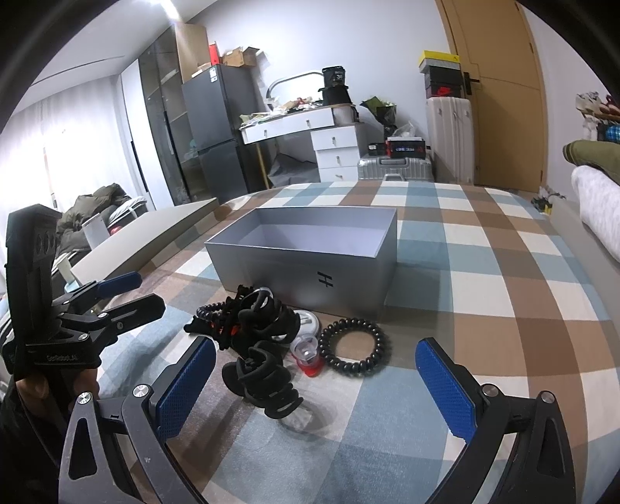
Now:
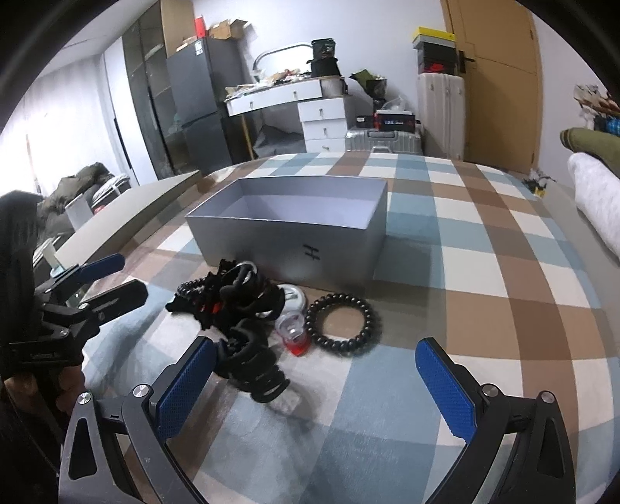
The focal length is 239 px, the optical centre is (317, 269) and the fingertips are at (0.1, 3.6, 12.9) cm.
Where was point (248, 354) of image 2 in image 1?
[263, 372]
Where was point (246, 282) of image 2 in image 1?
[263, 306]
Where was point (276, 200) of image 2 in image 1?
[292, 229]
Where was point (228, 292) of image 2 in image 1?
[246, 315]
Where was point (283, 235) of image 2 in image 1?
[298, 264]
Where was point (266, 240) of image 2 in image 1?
[282, 268]
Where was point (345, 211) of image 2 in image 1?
[357, 240]
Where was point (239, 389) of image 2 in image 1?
[253, 405]
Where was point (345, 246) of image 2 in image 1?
[357, 274]
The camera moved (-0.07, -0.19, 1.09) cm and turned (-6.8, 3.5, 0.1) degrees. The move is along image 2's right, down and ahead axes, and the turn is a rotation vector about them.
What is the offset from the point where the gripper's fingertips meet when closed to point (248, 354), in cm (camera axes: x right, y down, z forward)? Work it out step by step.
In image 1: (263, 372)
Lens distortion: too large to triangulate
Depth by eye ≈ 11.4 cm
Right of the camera ≈ -3.5 cm
Down from the camera ≈ 4.4 cm
From the fingertips = (right, down, depth) - fingertips = (-3.5, 4.4, 11.4) - (0.1, 3.6, 12.9) = (-3.6, 0.8, -1.5) cm
Between the fingers? maybe
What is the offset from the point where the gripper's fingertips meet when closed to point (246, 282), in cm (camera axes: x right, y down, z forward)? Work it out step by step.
In image 1: (263, 306)
Lens distortion: small
Corrected for the turn = (263, 306) rotated by (6.8, -3.5, -0.1) degrees = (248, 278)
Parallax in y = 278 - 282 = -4 px, too small to triangulate
Depth by eye ≈ 15.2 cm
Right of the camera = (x - centre x) · depth / focal length = (246 - 317) · 15.2 / 239 = -4.5 cm
Down from the camera = (y - centre y) · depth / focal length = (282 - 269) · 15.2 / 239 = 0.8 cm
From the fingertips = (right, down, depth) - fingertips = (-4.5, 0.8, 15.2) - (0.1, 3.6, 12.9) = (-4.6, -2.8, 2.3) cm
Between the fingers? no
